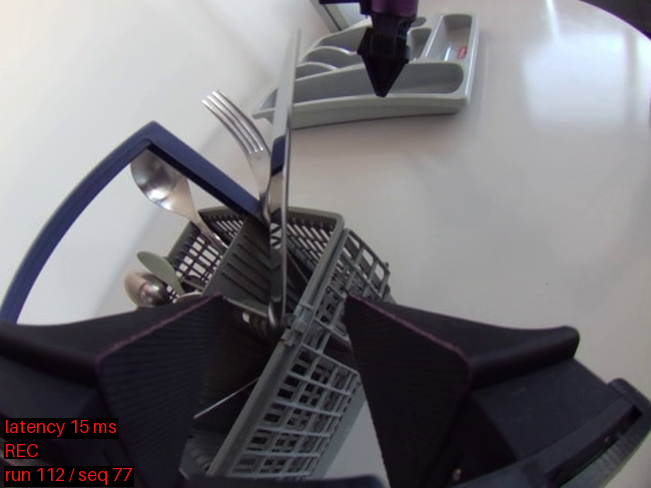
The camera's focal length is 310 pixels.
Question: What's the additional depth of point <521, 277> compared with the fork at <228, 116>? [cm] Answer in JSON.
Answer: {"answer_cm": 3.3}

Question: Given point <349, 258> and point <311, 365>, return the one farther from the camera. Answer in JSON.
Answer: {"answer": "point <349, 258>"}

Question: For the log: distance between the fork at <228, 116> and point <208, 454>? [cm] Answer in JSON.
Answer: {"answer_cm": 20.6}

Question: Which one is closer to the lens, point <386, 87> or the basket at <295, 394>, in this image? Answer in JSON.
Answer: {"answer": "basket at <295, 394>"}

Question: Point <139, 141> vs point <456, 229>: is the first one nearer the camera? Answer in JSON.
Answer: {"answer": true}

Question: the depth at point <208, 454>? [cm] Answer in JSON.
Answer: {"answer_cm": 14.4}

